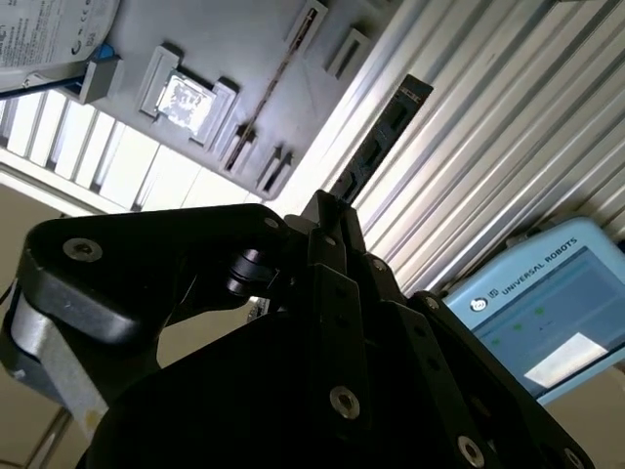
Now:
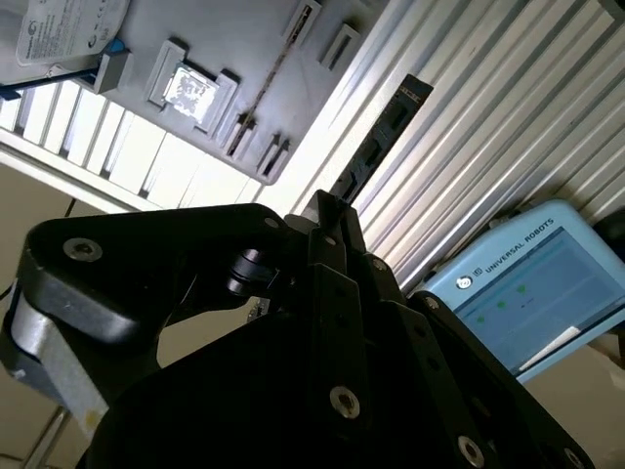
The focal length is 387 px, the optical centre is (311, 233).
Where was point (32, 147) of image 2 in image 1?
[17, 159]
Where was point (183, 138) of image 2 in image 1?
[177, 150]
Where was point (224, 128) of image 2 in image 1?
[221, 140]
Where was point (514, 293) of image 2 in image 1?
[531, 315]
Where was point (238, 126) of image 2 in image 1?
[237, 138]
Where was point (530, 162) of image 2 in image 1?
[551, 177]
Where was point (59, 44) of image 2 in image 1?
[35, 51]
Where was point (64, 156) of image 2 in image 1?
[52, 169]
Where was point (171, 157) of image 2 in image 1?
[165, 170]
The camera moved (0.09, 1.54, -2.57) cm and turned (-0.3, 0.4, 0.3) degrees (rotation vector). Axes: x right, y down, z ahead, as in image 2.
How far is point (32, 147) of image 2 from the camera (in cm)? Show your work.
Match in image 1: (17, 159)
Lens distortion: small
Corrected for the turn = (17, 159) rotated by (0.3, -0.4, -0.3) degrees = (12, 158)
Disparity in x = 12 − 32 = -20 px
Pixels from centre = 12 − 311 = -299 px
Depth = (focal length × move right − pixels from centre × move ahead) / disparity = (387 × 0.09 − (-299) × (-2.57)) / (-20) = (34.83 − 768.43) / (-20) = -733.6 / (-20) = 36.7 cm
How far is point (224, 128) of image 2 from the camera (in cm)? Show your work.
Match in image 1: (221, 140)
Lens distortion: small
Corrected for the turn = (221, 140) rotated by (0.3, -0.4, -0.3) degrees = (218, 138)
Disparity in y = 138 − 128 = 10 px
Pixels from centre = 138 − 233 = -95 px
Depth = (focal length × move down − pixels from centre × move ahead) / disparity = (387 × 1.54 − (-95) × (-2.57)) / 10 = (595.98 − 244.15) / 10 = 351.83 / 10 = 35.2 cm
